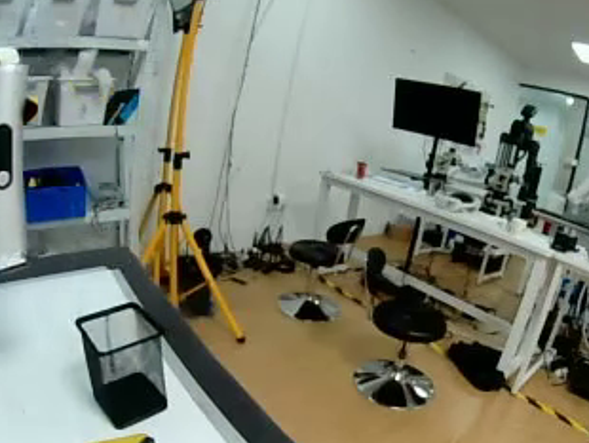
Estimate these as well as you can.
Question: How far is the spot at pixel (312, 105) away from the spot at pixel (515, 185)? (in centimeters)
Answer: ~184 centimeters.

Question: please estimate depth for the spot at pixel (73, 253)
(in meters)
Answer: ~0.77 meters.

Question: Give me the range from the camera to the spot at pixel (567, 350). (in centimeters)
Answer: ~196 centimeters.

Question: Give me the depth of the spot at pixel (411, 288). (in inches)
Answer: ~100 inches.

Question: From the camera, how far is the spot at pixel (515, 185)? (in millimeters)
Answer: ~3044 millimeters.

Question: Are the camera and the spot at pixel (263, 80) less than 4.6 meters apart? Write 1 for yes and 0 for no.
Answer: 1

